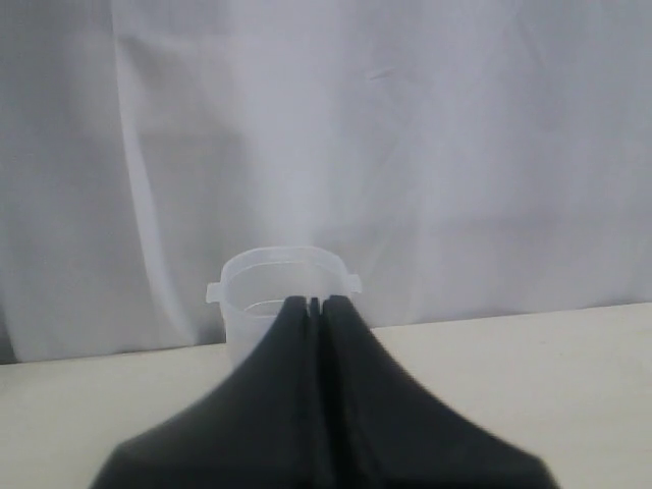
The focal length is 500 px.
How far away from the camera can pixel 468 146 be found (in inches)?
17.93

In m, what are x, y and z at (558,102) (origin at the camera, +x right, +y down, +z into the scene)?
(0.210, -0.107, 0.452)

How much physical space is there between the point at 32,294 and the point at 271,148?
0.249 meters

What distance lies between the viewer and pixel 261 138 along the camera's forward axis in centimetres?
41.0

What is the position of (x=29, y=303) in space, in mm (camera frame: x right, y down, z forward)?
(-261, 72, 449)

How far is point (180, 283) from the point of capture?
46.3 centimetres

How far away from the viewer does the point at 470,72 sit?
16.79 inches

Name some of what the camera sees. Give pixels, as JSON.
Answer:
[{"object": "beaker", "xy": [280, 290]}]

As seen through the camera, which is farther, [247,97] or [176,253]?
[176,253]

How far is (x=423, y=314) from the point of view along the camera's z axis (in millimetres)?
532

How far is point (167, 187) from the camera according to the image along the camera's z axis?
413mm

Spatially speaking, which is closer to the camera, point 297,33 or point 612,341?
point 297,33

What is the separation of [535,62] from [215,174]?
0.288m

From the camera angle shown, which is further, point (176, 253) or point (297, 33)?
point (176, 253)

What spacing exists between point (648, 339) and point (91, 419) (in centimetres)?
52.9

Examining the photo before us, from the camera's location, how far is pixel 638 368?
18.70 inches

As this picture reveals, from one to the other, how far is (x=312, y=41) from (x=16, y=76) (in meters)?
0.212

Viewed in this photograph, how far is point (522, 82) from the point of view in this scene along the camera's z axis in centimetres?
43.8
